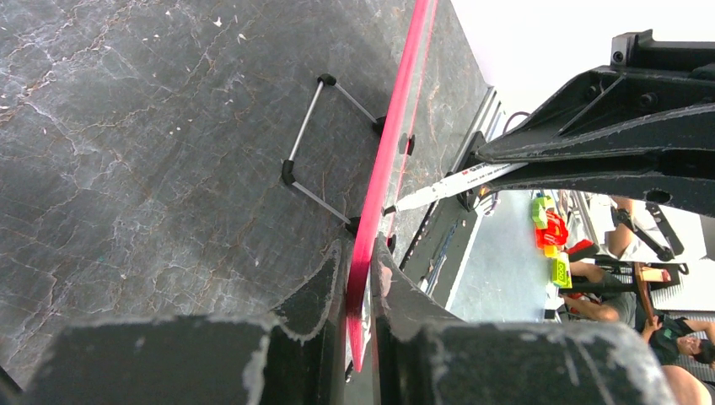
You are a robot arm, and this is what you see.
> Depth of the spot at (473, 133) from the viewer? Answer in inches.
Around 29.7 inches.
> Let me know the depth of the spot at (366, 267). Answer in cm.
11.1 centimeters from the camera.
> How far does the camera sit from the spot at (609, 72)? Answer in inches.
Looks like 7.5 inches.
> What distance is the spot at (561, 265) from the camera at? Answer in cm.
101.3 centimeters or so.
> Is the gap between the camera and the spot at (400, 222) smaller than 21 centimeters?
No
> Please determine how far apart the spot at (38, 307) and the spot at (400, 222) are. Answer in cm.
About 38.6 centimeters, straight-line.
